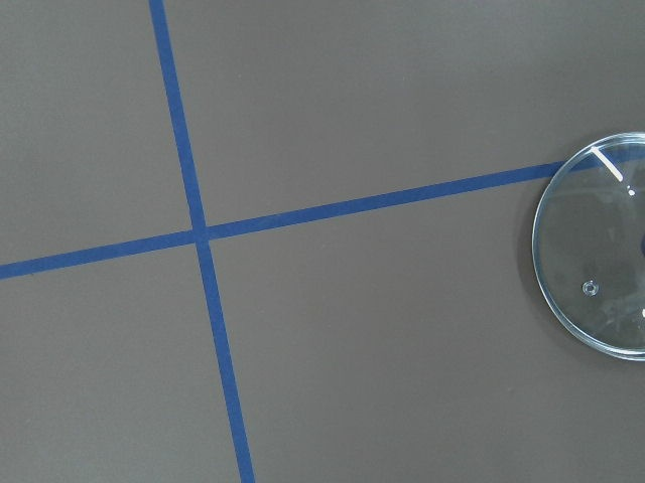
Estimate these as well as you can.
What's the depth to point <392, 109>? About 35.3 cm.
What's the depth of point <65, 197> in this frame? About 34.0 cm.
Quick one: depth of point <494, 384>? About 35.7 cm.
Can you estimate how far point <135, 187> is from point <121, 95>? About 6.9 cm.
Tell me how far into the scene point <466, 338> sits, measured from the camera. About 35.6 cm.
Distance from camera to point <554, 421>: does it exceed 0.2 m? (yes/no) Yes.
